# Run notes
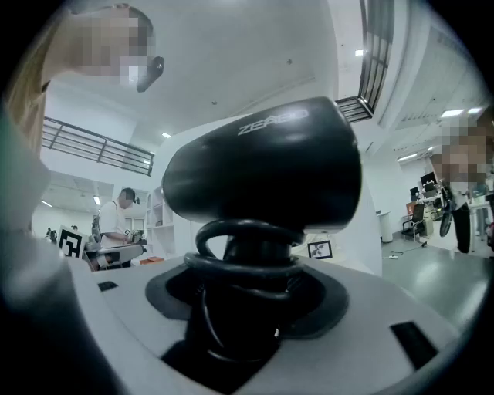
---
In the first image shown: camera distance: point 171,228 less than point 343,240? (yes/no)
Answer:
no
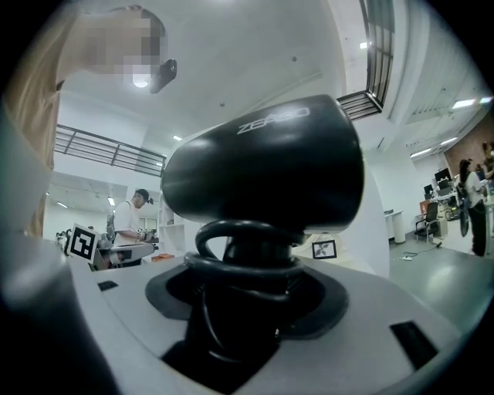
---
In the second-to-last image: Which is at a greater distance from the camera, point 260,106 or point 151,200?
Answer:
Point 260,106, by depth.
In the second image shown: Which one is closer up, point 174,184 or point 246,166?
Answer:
It's point 246,166.
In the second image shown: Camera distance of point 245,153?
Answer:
Approximately 0.2 ft.
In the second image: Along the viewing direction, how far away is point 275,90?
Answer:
That's 11.8 ft.
